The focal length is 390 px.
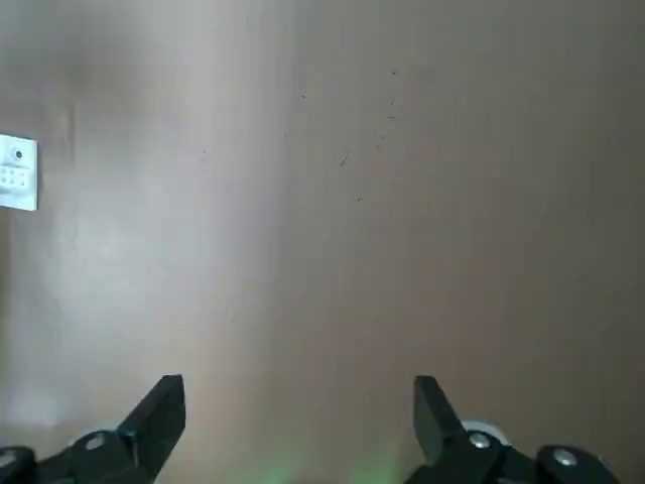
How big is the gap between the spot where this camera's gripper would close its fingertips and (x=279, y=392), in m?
0.507

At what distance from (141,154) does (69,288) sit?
9.43 inches

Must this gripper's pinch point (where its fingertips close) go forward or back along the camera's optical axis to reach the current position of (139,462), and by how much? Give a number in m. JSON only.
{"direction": "back", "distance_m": 0.051}

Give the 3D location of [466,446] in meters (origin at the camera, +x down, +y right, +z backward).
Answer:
(0.049, 0.035, -0.094)

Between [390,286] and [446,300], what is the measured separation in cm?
8.8

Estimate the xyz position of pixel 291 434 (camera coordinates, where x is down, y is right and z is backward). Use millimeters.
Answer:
(315, -53, -642)

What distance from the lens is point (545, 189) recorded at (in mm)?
543

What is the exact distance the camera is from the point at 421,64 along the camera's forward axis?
0.508 metres

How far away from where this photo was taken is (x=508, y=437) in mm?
636

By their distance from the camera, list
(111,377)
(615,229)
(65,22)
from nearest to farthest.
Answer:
1. (65,22)
2. (615,229)
3. (111,377)

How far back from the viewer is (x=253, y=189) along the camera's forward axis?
0.550 metres

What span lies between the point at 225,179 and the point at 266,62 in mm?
166

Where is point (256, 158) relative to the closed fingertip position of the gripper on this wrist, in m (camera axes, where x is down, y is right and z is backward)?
(-0.172, -0.085, -0.384)

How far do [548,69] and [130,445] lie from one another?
60.2cm

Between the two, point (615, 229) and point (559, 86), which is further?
point (615, 229)

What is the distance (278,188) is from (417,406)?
0.445 metres

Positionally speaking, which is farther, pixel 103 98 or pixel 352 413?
pixel 352 413

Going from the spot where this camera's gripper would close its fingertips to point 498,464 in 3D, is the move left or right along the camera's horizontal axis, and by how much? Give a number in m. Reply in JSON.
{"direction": "right", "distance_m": 0.048}

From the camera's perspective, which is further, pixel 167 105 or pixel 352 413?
pixel 352 413

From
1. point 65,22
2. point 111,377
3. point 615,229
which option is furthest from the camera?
point 111,377

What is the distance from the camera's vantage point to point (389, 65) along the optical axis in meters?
0.509

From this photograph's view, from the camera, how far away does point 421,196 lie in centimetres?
54.8

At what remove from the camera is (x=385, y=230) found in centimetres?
56.0

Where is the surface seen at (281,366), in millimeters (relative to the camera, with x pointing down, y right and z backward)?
(193, -66, -613)

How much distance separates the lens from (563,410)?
2.044ft

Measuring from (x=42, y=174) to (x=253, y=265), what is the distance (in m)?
0.324

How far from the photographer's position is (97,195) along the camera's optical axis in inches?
21.83
